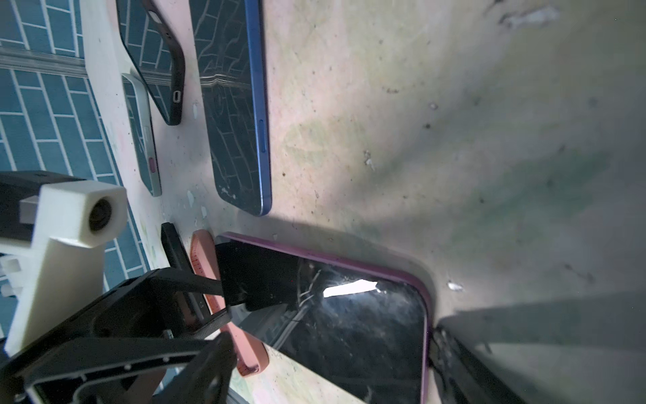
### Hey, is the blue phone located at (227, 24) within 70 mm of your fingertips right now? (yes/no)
no

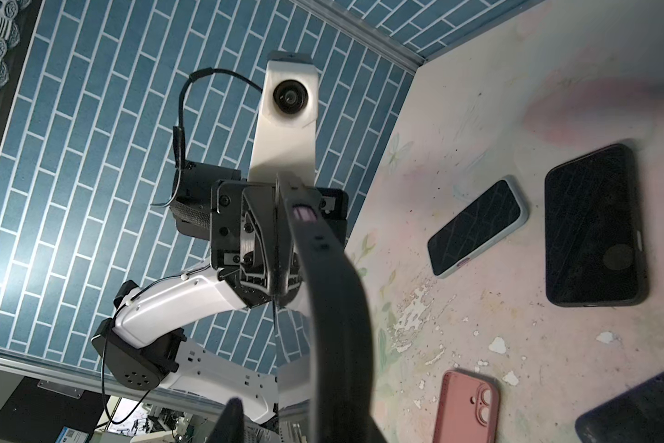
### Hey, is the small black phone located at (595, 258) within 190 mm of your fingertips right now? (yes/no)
no

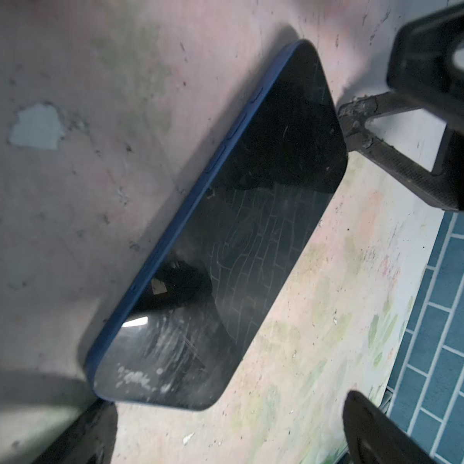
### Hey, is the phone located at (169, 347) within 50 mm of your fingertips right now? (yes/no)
yes

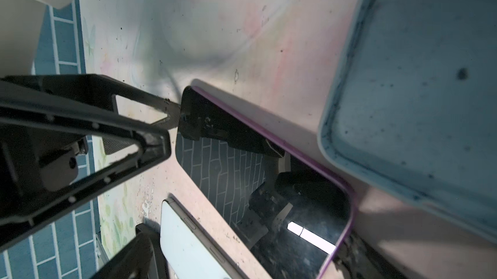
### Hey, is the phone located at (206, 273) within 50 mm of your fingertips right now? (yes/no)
no

